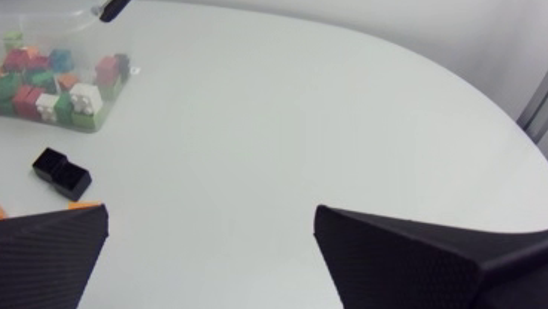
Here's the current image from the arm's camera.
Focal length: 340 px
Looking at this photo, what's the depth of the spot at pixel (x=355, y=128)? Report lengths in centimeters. 46.9 cm
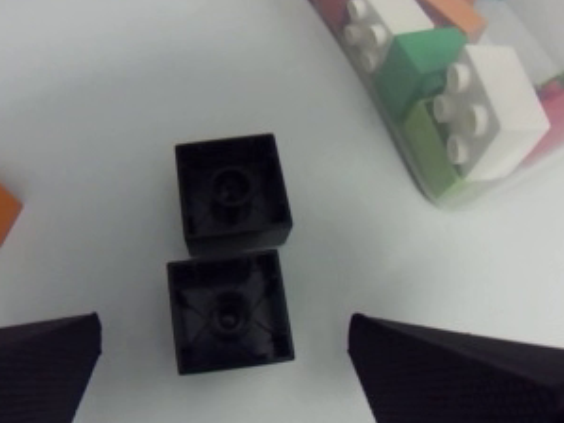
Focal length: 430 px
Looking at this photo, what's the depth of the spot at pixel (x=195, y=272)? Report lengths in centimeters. 11.8 cm
